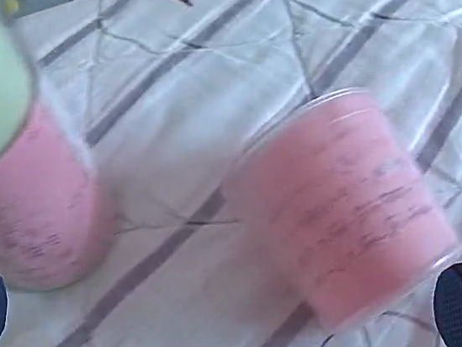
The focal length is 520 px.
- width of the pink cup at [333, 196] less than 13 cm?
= Yes
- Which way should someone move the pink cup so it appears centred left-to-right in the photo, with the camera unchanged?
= left
